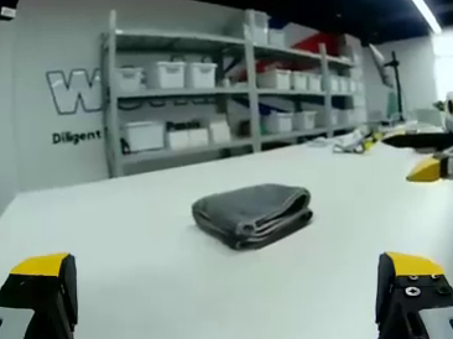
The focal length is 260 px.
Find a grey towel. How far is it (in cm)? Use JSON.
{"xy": [251, 217], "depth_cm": 42.6}
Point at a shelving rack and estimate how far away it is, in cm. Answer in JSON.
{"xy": [249, 48], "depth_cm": 285.1}
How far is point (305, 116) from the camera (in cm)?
363.2
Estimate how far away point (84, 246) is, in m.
0.427
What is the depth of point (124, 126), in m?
2.337
